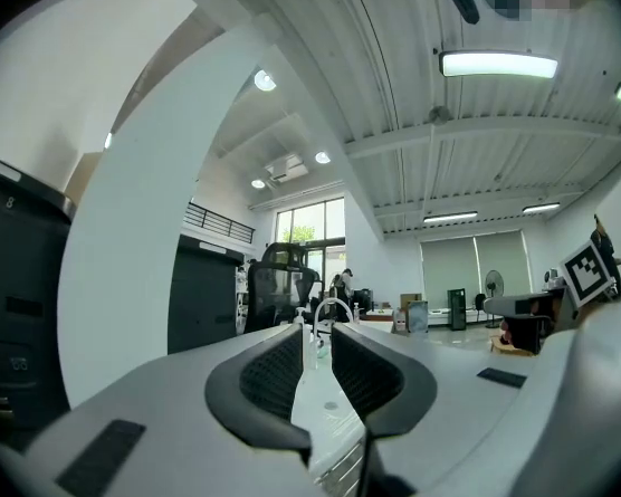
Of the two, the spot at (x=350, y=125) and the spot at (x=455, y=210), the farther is the spot at (x=455, y=210).
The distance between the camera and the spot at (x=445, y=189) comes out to 2.6 m.
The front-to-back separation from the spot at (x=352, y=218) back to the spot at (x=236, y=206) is 0.9 m.
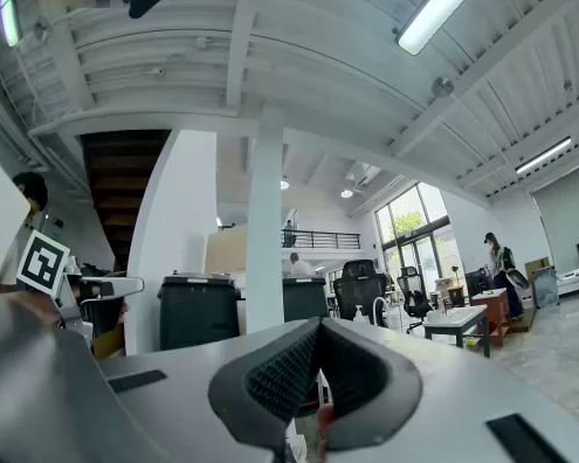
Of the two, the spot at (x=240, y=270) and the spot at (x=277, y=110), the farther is the spot at (x=240, y=270).
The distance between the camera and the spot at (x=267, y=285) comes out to 1.0 m.
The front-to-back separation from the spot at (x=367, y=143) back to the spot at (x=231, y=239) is 0.9 m.
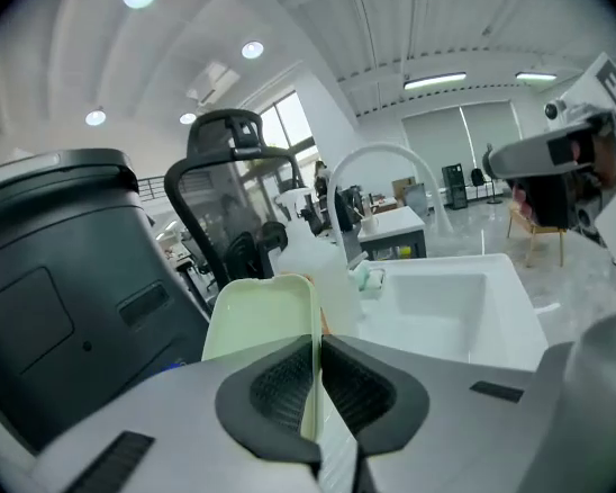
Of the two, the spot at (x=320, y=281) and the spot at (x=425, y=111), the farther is the spot at (x=425, y=111).
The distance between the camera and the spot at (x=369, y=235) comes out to 1.0 m.
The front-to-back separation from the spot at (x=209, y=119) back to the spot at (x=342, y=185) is 4.2 m.
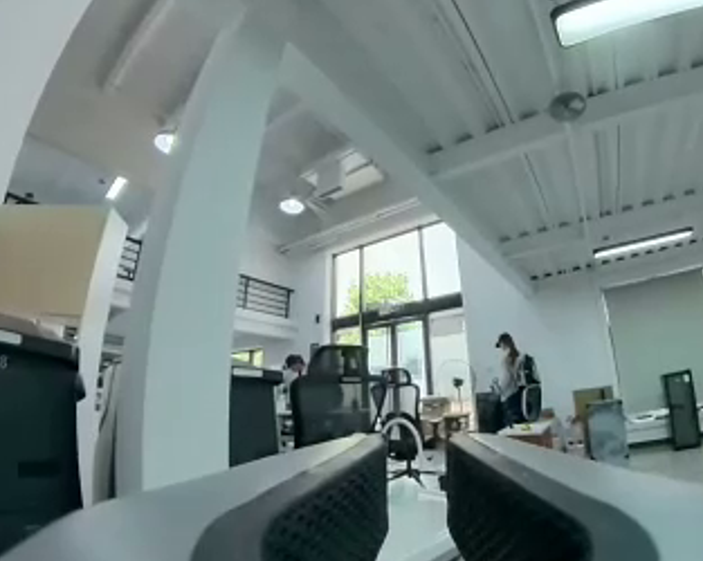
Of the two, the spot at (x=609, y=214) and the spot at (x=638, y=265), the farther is the spot at (x=638, y=265).
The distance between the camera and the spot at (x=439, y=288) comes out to 6.5 m.
